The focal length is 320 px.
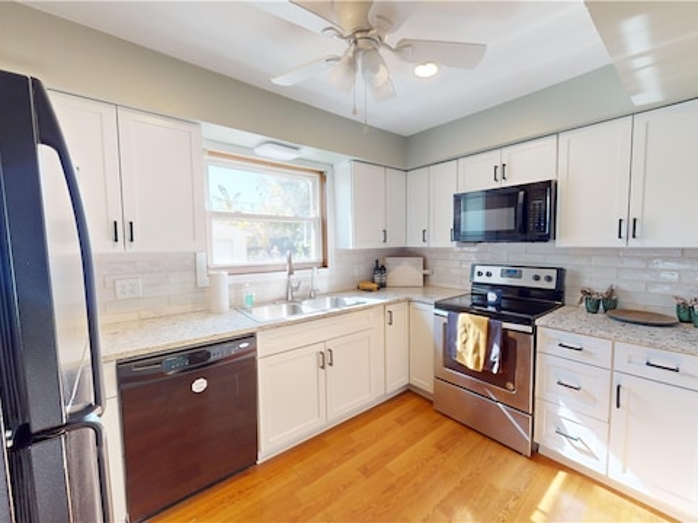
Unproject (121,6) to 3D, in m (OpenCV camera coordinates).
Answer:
(-0.95, -1.09, 1.46)

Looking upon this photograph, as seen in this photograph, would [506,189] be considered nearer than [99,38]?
No

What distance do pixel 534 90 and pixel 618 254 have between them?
4.04 ft

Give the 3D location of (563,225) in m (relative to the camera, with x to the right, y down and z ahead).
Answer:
(1.44, -0.24, 1.95)

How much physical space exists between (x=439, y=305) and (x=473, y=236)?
0.62 meters

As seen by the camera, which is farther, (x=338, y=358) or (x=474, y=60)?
(x=338, y=358)

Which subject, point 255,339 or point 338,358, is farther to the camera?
point 338,358

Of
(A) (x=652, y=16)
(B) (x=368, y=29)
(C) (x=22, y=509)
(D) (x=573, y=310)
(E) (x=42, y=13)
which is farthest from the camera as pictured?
(D) (x=573, y=310)

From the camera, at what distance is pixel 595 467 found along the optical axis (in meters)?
1.58

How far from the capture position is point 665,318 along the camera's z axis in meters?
1.60

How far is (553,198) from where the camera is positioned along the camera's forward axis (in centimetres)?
196

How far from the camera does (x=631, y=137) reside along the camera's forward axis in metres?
1.63

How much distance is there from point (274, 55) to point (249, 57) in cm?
14

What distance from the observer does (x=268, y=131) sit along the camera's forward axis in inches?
84.9

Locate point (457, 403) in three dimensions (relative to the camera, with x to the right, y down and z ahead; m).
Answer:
(0.80, 1.03, 2.22)

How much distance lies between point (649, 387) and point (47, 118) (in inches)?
90.4

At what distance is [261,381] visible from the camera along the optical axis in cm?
189

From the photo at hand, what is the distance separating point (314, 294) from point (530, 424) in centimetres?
182

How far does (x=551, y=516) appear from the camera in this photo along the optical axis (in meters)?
1.45

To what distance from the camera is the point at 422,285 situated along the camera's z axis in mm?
3191

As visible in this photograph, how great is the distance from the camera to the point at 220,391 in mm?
1741

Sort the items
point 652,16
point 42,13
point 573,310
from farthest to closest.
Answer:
1. point 573,310
2. point 42,13
3. point 652,16

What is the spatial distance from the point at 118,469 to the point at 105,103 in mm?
1719
